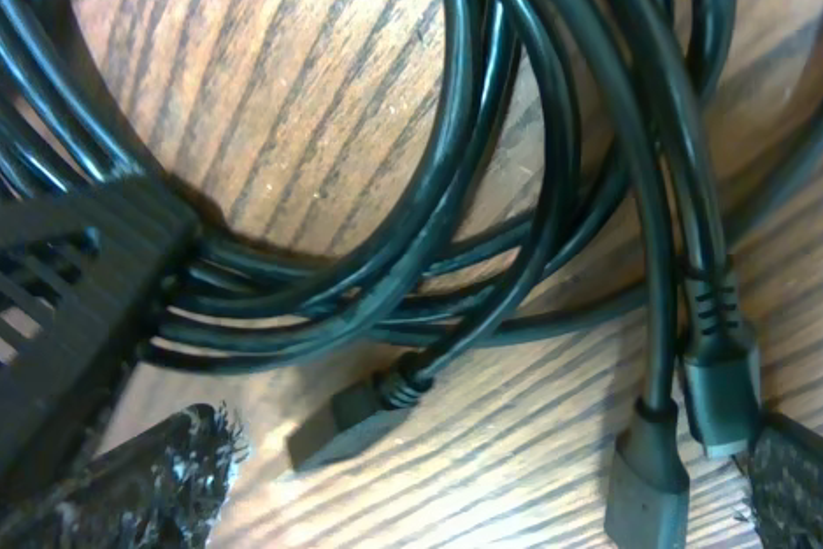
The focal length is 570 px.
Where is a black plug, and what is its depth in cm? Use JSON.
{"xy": [367, 409], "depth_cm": 11.7}
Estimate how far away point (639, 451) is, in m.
0.093
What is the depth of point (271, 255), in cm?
11.5
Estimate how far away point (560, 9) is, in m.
0.071
